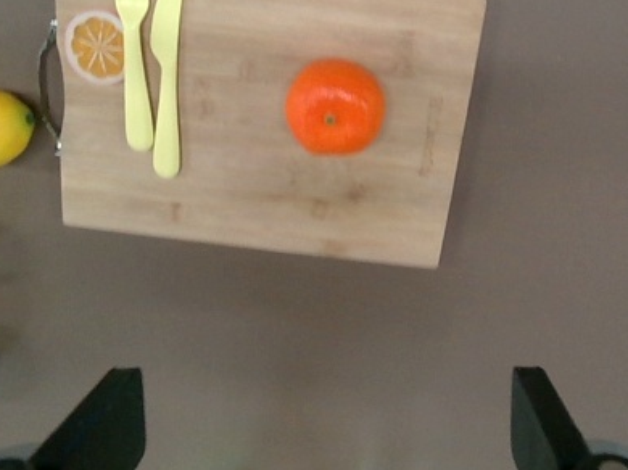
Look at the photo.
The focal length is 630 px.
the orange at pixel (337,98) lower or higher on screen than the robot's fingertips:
higher
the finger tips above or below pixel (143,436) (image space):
above
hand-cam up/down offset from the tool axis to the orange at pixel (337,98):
7.0 centimetres up
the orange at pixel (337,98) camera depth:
44.9 centimetres
